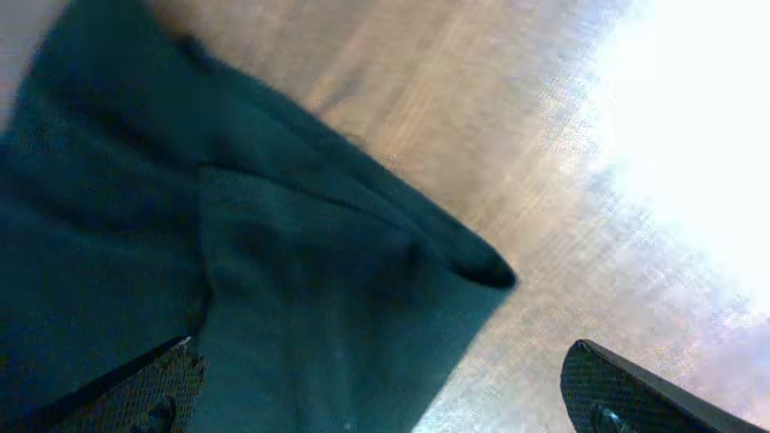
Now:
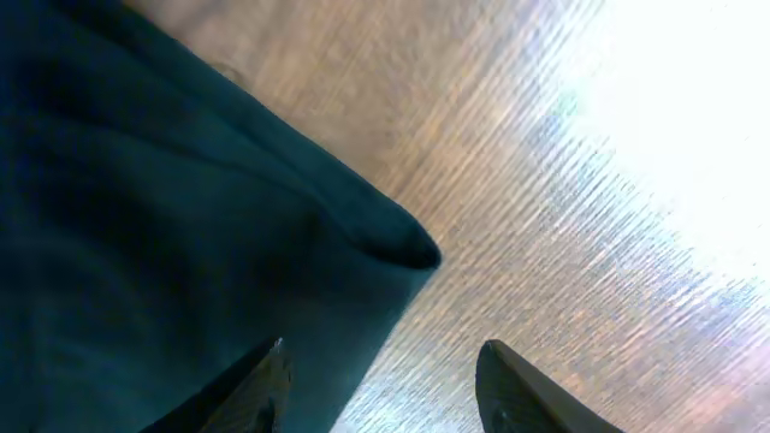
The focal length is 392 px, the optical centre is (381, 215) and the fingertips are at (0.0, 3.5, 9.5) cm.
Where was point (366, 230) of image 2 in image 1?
[456, 256]
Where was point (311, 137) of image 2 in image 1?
[413, 185]
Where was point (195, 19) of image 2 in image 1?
[332, 103]
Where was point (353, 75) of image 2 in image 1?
[448, 139]
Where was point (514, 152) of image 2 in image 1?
[578, 197]
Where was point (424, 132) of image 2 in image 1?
[503, 181]
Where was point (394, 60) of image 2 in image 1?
[480, 128]
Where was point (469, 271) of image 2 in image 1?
[539, 291]
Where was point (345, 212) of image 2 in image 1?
[439, 241]
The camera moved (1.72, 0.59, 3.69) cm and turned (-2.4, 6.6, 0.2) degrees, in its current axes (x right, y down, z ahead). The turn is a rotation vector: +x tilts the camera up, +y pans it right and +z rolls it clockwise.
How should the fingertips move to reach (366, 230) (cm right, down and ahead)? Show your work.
In image 1: (456, 256)
Lens distortion: small
Corrected for the turn = (456, 256) rotated by (2.4, -6.6, -0.2) degrees = (410, 239)
Shift in x = 410 - 366 = 44 px
Pixels from centre = 410 - 381 = 29 px
Depth = (focal length * move right - pixels from centre * move ahead) / shift = (392 * 1.72 - 29 * 3.69) / 44 = (674.24 - 107.01) / 44 = 567.23 / 44 = 12.9 cm
Right of the camera = (x - centre x) * depth / focal length = (366 - 381) * 12.9 / 392 = -0.5 cm
Down from the camera = (y - centre y) * depth / focal length = (230 - 215) * 12.9 / 392 = 0.5 cm
From the fingertips = (right, down, depth) - fingertips = (-0.5, 0.5, 12.9) - (0.0, 3.5, 9.5) = (-0.5, -3.0, 3.4) cm
Would the fingertips close on that exact spot? no
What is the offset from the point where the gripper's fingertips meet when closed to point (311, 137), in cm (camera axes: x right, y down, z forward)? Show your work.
In image 1: (413, 185)
Lens distortion: small
Corrected for the turn = (413, 185) rotated by (2.4, -6.6, -0.2) degrees = (368, 168)
Shift in x = 368 - 311 = 57 px
Pixels from centre = 368 - 381 = -13 px
Depth = (focal length * move right - pixels from centre * move ahead) / shift = (392 * 1.72 - (-13) * 3.69) / 57 = (674.24 - (-47.97)) / 57 = 722.21 / 57 = 12.7 cm
Right of the camera = (x - centre x) * depth / focal length = (311 - 381) * 12.7 / 392 = -2.3 cm
Down from the camera = (y - centre y) * depth / focal length = (137 - 215) * 12.7 / 392 = -2.5 cm
From the fingertips = (right, down, depth) - fingertips = (-2.3, -2.5, 12.7) - (0.0, 3.5, 9.5) = (-2.3, -6.0, 3.2) cm
Would the fingertips close on that exact spot? no
